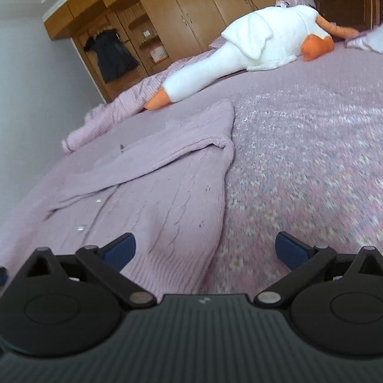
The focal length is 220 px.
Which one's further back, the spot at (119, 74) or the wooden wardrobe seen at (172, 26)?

spot at (119, 74)

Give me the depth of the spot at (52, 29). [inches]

87.2

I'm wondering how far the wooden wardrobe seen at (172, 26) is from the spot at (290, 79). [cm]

250.8

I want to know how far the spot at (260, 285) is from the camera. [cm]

13.2

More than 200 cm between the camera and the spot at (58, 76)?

Yes.

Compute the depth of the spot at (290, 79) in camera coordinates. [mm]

451

